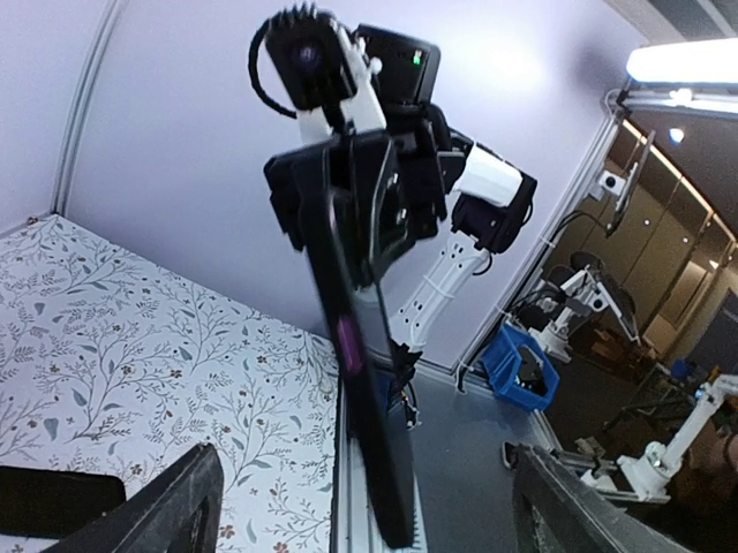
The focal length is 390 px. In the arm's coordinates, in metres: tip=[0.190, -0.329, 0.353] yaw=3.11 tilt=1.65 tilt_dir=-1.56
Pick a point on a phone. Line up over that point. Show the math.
Phone: at (65, 500)
Going straight down, the gripper lands: below the picture
Offset right in the picture ≈ -0.171 m
Offset up in the picture ≈ 0.099 m
Picture right, in the arm's axes = (cos(yaw), sin(yaw)) = (cos(3.11), sin(3.11)) = (-1.000, 0.032)
Picture up, in the arm's axes = (-sin(yaw), cos(yaw)) = (-0.032, -1.000)
Move = offset right × picture right + offset up × picture up = -0.171 × (-1.000, 0.032) + 0.099 × (-0.032, -1.000) = (0.168, -0.104) m
New position = tip + move = (0.190, -0.329) + (0.168, -0.104) = (0.358, -0.433) m
Distance to move = √(0.168² + (-0.104)²) = 0.198 m
Lined up already (within 0.02 m)? 0.198 ≥ 0.02, so no
